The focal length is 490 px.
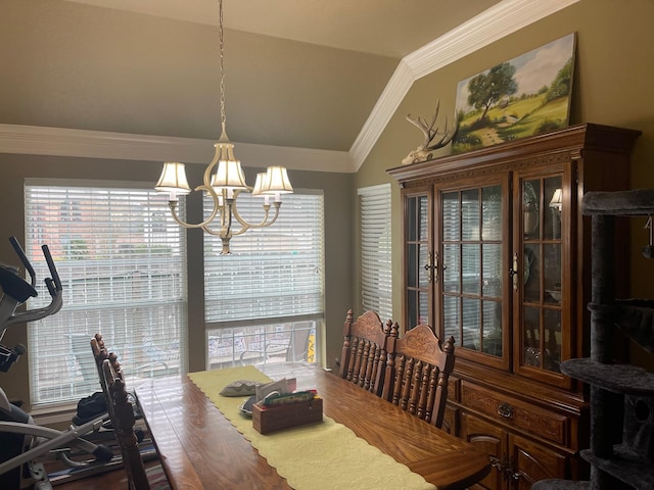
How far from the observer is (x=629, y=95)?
7.36 ft

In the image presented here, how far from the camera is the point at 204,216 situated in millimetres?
3988

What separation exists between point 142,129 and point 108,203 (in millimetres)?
615

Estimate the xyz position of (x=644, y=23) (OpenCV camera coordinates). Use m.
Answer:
(1.42, -0.99, 2.17)

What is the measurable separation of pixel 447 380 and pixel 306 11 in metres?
2.17

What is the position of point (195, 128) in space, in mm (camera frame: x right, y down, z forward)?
(-1018, -908, 3766)

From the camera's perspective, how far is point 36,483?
116 inches

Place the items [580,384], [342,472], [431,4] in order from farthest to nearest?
[431,4] > [580,384] > [342,472]

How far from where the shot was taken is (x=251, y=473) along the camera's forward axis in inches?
62.4

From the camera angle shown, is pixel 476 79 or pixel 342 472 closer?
pixel 342 472

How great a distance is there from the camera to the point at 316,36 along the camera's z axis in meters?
3.16

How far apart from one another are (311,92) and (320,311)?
76.9 inches

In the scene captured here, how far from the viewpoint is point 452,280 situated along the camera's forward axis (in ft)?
9.36

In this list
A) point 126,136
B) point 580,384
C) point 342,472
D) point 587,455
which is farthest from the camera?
point 126,136

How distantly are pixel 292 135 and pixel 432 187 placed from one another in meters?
1.56

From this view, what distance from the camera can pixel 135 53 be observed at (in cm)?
305

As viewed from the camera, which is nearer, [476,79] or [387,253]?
[476,79]

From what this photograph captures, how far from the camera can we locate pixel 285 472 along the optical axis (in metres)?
1.57

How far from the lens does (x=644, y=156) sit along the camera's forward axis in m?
2.19

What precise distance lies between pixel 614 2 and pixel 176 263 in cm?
330

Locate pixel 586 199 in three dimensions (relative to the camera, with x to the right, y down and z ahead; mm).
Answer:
(679, -119, 1273)

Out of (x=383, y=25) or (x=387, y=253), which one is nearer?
(x=383, y=25)

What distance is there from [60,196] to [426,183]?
260cm
